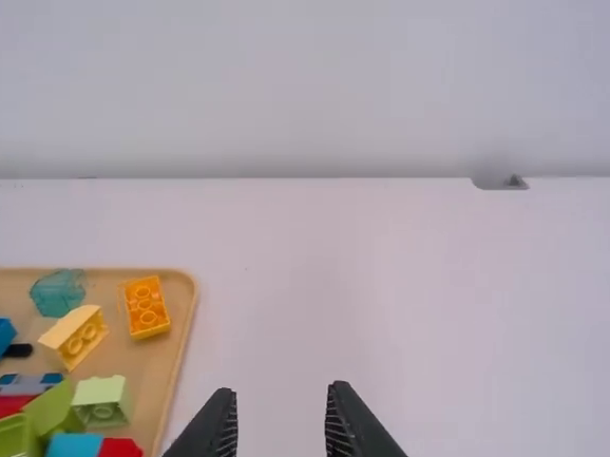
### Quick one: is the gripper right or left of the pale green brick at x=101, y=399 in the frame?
Right

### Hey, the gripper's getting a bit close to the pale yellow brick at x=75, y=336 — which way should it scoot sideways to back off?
Right

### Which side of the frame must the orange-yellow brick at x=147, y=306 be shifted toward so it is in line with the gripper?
Right

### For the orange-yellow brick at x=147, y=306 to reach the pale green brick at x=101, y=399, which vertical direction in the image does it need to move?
Down

